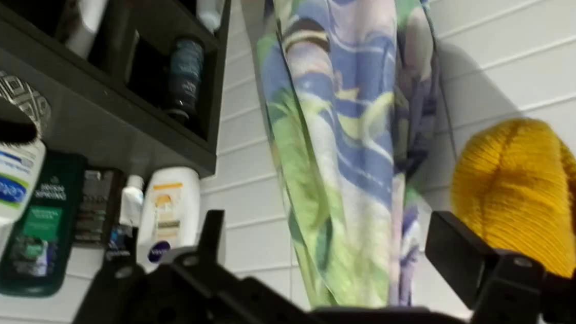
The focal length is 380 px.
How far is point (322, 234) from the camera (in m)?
0.364
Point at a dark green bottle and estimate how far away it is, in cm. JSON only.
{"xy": [41, 223], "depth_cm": 55.9}
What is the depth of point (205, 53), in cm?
79.7
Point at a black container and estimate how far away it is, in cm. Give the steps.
Position in the image: (96, 205)
Opposite edges: (93, 244), (105, 168)
Span in pixels = √((105 − 93)² + (244 − 168)²) = 77 px
Real span ≈ 13.7 cm
Depth = focal length × real span ÷ span in pixels = 380 × 13.7 ÷ 77 = 67.6 cm
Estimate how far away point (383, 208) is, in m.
0.369
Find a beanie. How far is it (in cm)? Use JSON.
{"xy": [517, 192], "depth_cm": 26.1}
